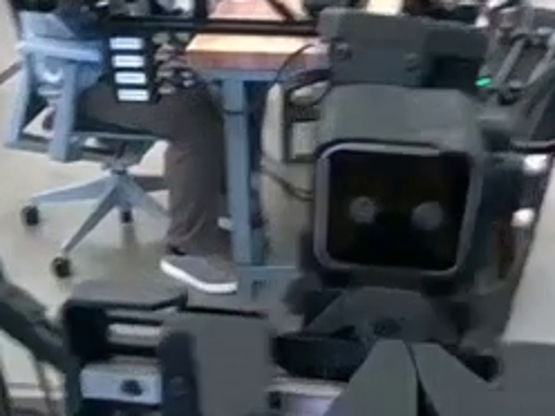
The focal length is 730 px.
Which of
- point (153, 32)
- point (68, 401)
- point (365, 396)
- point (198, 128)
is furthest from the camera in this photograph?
point (198, 128)

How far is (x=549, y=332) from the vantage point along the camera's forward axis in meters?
2.087

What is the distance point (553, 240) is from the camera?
8.279 ft

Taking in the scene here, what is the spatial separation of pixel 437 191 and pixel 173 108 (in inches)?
70.52

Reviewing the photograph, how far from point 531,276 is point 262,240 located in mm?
954

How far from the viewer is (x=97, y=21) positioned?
5.927 ft

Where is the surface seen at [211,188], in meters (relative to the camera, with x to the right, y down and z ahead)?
(-0.181, -0.051, 2.104)

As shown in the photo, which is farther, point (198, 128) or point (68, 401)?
point (198, 128)

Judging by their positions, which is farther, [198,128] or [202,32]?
[198,128]

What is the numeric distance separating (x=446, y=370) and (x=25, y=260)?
2510 mm

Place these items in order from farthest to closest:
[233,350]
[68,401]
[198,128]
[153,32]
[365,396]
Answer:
[198,128] → [153,32] → [68,401] → [233,350] → [365,396]

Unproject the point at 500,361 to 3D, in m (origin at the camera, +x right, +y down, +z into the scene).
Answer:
(0.060, 0.041, 0.187)

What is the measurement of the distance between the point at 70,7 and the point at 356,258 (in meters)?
1.656

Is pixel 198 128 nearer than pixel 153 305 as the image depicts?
No

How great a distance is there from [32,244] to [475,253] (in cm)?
249.1

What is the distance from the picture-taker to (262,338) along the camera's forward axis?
0.188 metres

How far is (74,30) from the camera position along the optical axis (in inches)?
71.96

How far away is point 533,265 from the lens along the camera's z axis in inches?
94.58

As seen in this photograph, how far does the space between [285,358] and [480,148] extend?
0.081m

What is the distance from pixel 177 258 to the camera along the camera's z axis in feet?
7.501

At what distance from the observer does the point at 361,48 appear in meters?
0.257

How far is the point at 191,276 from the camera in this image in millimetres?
2239

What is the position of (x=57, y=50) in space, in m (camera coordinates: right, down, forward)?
(-0.536, -0.385, 1.876)
